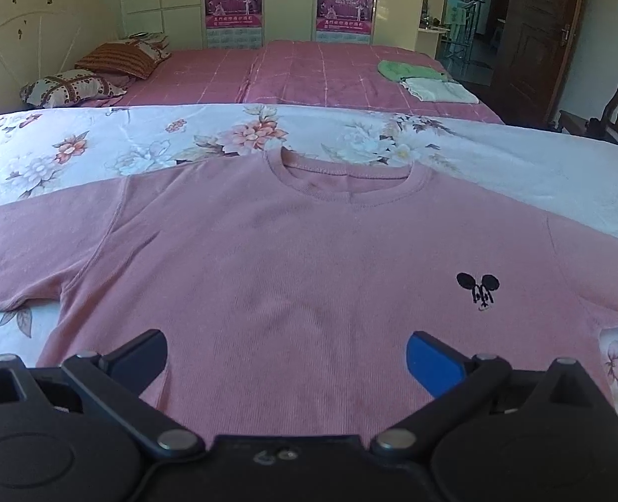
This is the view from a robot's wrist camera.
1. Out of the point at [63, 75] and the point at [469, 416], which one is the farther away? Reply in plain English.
That's the point at [63, 75].
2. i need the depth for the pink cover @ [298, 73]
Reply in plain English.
Roughly 136.6 cm.
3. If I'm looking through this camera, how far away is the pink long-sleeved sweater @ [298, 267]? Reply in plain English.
It's 32.5 cm away.
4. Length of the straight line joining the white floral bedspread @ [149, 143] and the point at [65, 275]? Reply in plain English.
Roughly 25.0 cm.
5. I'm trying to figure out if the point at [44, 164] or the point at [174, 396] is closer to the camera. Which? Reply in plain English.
The closer one is the point at [174, 396].
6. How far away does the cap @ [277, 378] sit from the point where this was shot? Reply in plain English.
I don't see the cap anywhere in the frame.
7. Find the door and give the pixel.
[537, 13]
